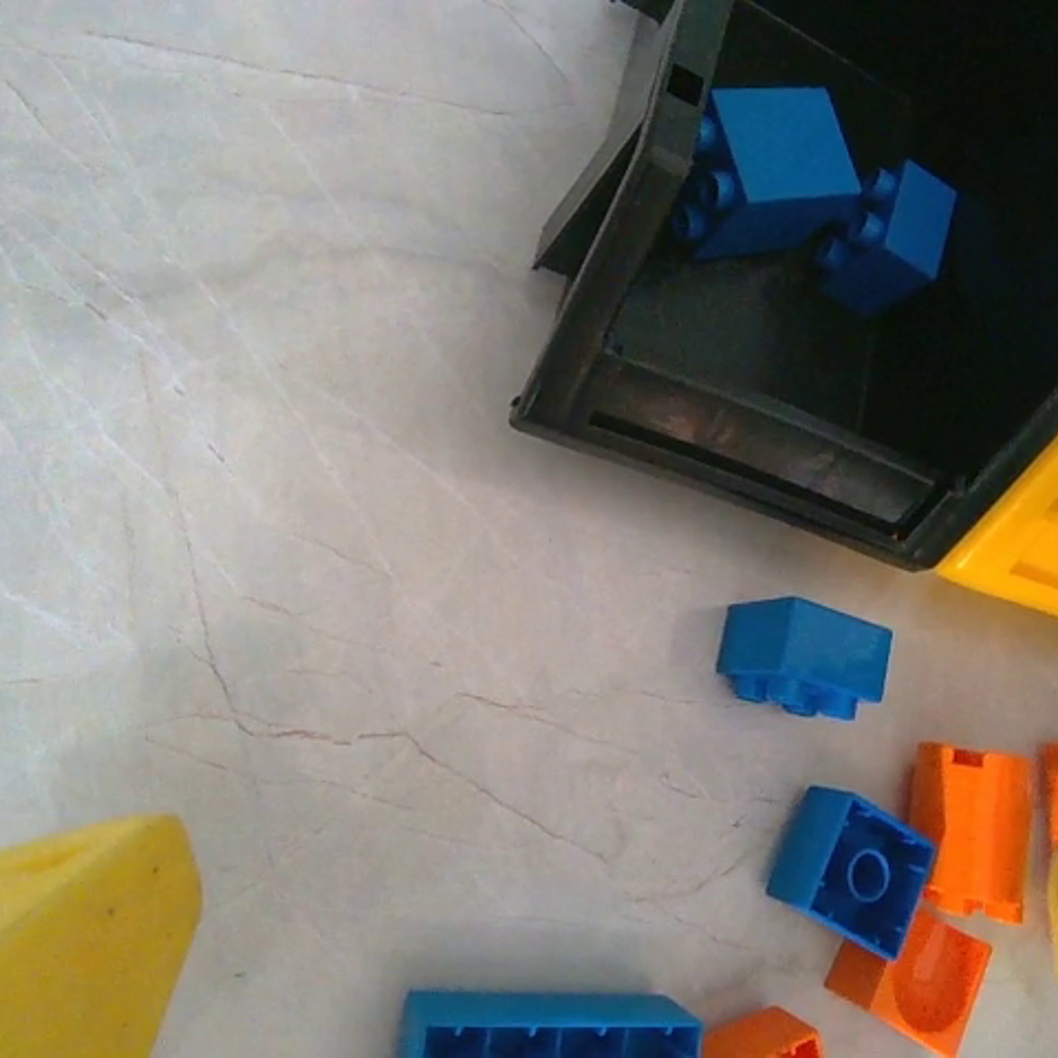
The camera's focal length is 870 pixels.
Work out how far the orange lego at pixel (968, 794) is from the camera's viewpoint.
(a) 233 mm
(b) 356 mm
a
Work out how far the orange lego at pixel (968, 794) is from the black bin at pixel (737, 329).
(a) 25 mm
(b) 45 mm
(c) 81 mm
(d) 144 mm
d
would the blue lego at pixel (856, 869) be more than 20 mm across
(a) Yes
(b) No
a
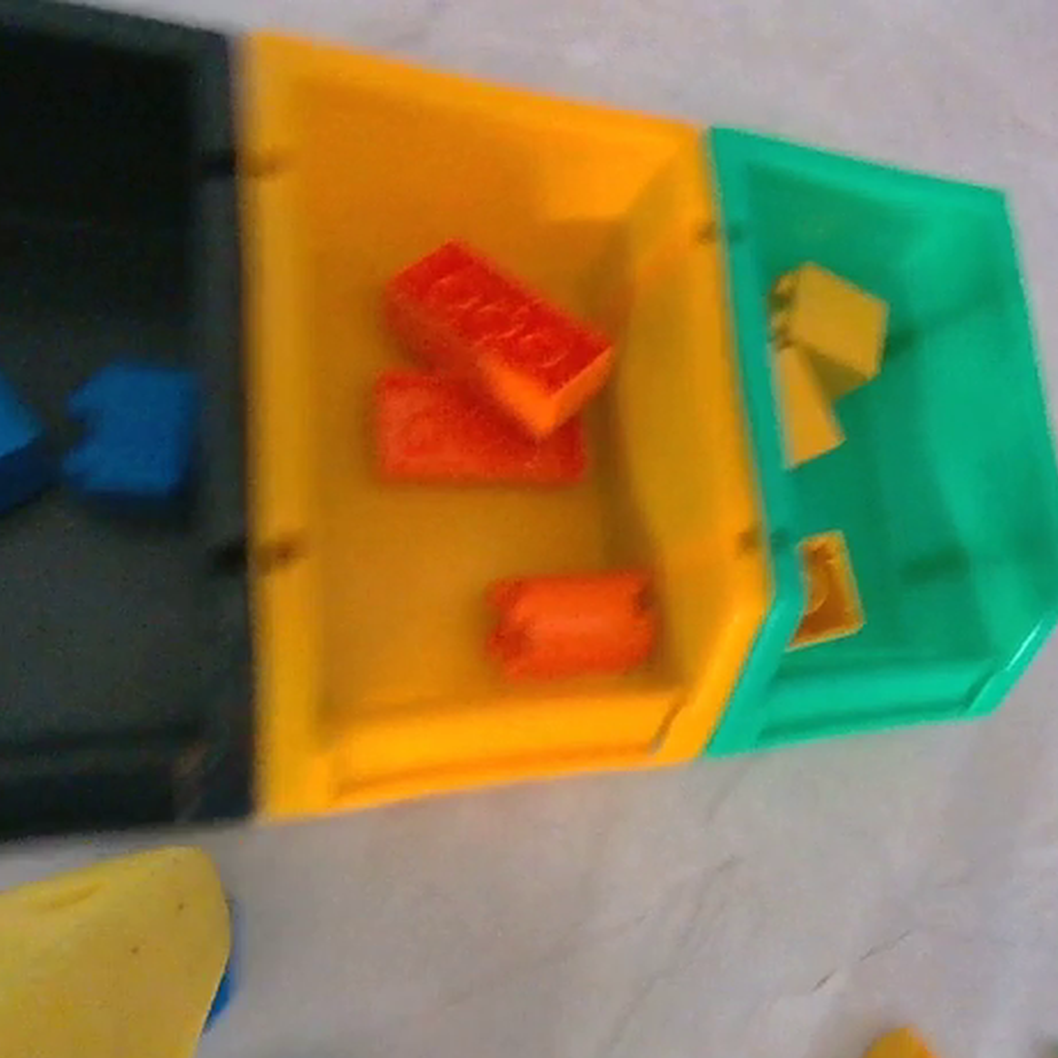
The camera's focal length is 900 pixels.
Work out how far the blue brick at pixel (136, 411) is from the camera's viewpoint.
(a) 221 mm
(b) 866 mm
(c) 438 mm
a
Work out how far the blue brick at pixel (136, 411) is from the yellow-orange rectangular plastic bin at pixel (375, 161).
(a) 89 mm
(b) 60 mm
a
would the yellow-orange rectangular plastic bin be more than 70 mm across
(a) No
(b) Yes
b
